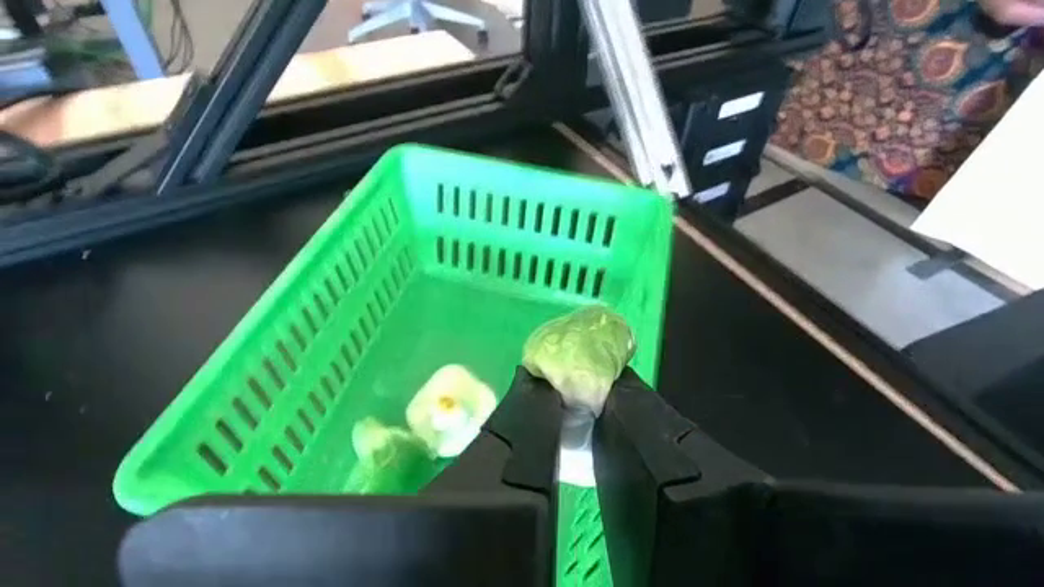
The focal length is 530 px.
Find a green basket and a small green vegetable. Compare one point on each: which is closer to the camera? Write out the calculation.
Green basket: at (310, 353), depth ~ 17.2 cm
Small green vegetable: at (578, 349), depth ~ 9.8 cm
Depths: 9.8 < 17.2
Answer: small green vegetable
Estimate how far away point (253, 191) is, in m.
0.27
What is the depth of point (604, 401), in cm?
8.6
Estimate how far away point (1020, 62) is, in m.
1.34
